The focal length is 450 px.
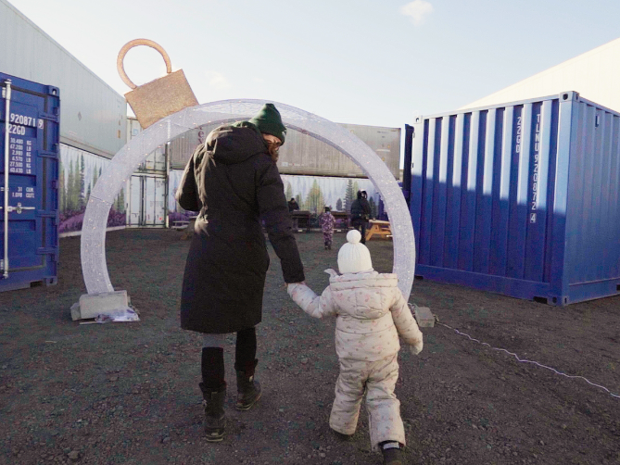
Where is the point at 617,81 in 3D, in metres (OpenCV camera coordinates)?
(7.96, -3.94, 11.86)

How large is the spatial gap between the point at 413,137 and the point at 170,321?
5.47 m

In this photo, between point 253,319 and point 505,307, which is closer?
point 253,319

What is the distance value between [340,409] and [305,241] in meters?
12.7

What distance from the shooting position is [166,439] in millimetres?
2495

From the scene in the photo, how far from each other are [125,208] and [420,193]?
43.5ft

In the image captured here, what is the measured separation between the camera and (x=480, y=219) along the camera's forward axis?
7.06 meters

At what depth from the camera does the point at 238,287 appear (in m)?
2.44

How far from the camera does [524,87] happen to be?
17136mm

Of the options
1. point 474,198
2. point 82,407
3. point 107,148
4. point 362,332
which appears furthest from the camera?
point 107,148

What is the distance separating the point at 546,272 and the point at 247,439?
5321 millimetres

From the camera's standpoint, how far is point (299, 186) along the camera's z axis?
20.5m

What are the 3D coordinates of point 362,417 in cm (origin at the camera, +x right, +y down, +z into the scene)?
(33, 116, 288)

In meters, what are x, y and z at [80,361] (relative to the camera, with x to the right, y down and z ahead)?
(-1.85, 1.04, 3.55)

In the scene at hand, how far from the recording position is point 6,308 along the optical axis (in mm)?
4992

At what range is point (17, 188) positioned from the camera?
19.1ft

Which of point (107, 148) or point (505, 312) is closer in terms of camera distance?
point (505, 312)

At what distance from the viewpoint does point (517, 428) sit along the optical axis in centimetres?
284

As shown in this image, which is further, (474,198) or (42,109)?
(474,198)

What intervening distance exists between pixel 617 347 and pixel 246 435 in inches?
159

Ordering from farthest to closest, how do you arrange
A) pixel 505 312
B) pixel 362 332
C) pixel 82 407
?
pixel 505 312
pixel 82 407
pixel 362 332

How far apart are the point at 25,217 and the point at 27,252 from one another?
1.62 ft

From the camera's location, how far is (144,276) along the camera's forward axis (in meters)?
7.46
